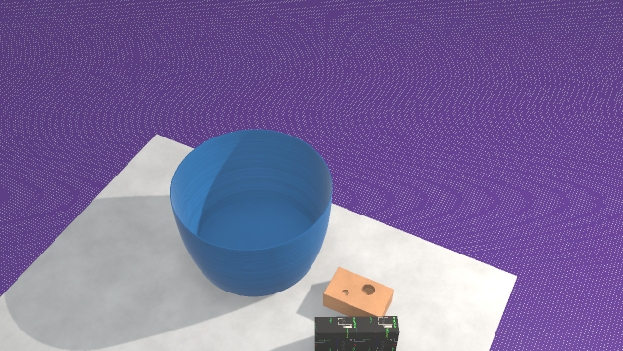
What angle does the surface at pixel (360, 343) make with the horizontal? Roughly 90°.
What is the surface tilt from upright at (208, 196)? Roughly 13°.
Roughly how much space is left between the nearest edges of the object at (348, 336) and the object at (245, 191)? Roughly 0.08 m.
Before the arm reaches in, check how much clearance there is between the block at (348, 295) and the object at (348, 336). Roughly 0.01 m.
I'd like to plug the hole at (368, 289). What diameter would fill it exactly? Roughly 0.02 m.
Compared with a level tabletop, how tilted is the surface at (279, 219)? Roughly 0°.
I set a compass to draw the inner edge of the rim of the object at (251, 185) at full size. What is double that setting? Roughly 0.25 m.
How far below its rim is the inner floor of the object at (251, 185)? Roughly 0.15 m.
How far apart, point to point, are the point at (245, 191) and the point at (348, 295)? Roughly 0.29 m.
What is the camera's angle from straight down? Roughly 43°.
